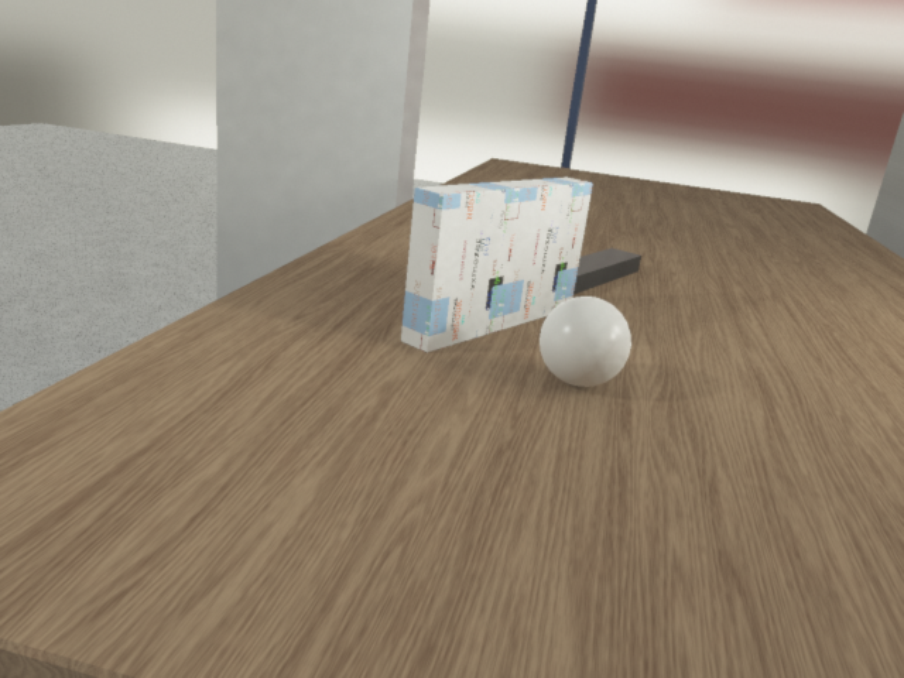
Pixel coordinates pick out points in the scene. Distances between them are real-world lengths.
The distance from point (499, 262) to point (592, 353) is 11.8 cm.
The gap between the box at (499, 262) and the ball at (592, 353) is 6.1 cm.
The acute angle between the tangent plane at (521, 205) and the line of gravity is 0 deg.
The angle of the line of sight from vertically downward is 70 deg.
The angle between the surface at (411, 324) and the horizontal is 90 deg.
